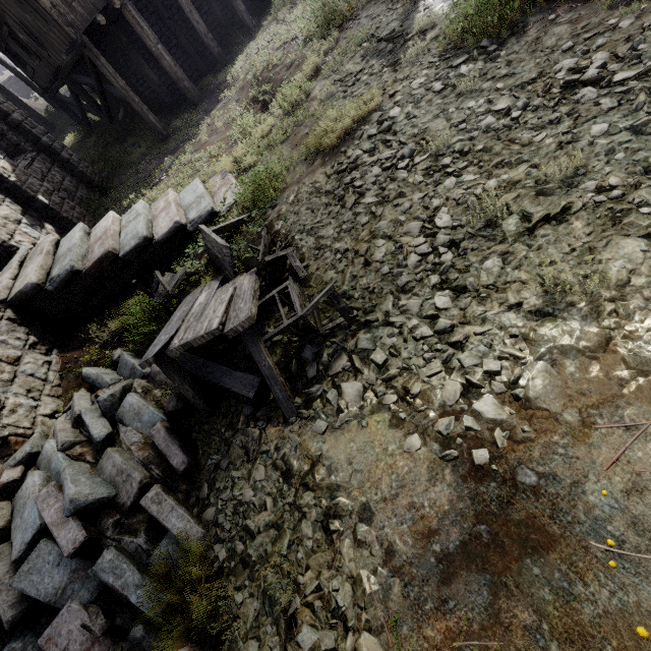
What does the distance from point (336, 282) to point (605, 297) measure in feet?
9.04

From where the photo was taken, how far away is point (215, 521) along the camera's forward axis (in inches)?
139

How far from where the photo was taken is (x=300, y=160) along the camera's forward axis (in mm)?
6480

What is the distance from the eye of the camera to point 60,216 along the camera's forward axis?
1010 cm

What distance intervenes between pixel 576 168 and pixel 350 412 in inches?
134

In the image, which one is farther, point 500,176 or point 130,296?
point 130,296

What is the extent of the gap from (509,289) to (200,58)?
20.6 meters

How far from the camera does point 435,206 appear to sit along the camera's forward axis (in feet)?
13.3

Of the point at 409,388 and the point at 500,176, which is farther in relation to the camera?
the point at 500,176

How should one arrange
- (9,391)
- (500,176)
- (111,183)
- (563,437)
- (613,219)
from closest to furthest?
(563,437) → (613,219) → (500,176) → (9,391) → (111,183)

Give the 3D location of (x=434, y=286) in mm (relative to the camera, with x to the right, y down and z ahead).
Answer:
(1181, -423, 3516)

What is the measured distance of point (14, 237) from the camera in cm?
822

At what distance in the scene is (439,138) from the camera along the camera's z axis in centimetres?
452

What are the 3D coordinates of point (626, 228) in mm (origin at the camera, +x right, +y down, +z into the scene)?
(2585, -835, 2799)

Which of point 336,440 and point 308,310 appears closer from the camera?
point 336,440

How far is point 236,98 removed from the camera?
1310 cm

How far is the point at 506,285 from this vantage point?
3.11 metres

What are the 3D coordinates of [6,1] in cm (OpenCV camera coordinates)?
(-1219, -1239, 1245)

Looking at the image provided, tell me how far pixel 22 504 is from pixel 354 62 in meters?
10.1

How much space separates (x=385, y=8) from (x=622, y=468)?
36.0ft

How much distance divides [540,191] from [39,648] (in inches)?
270

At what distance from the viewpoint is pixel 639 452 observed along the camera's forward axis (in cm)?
210

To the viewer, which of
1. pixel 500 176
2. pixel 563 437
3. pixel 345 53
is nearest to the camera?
pixel 563 437
